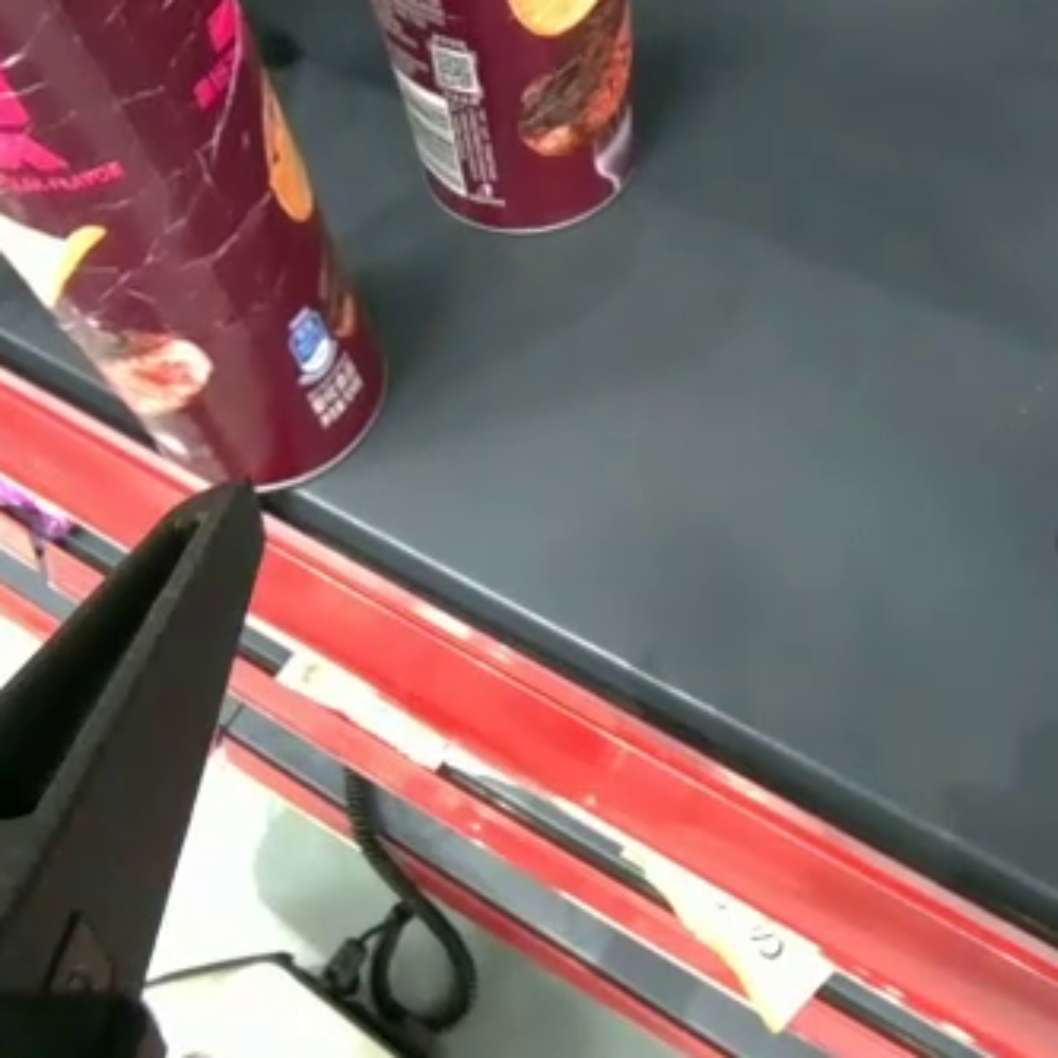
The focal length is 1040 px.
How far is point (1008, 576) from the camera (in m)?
0.242
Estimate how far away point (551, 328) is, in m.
0.285
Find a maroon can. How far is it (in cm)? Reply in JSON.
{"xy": [77, 93], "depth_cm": 15.0}
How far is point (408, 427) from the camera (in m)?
0.273
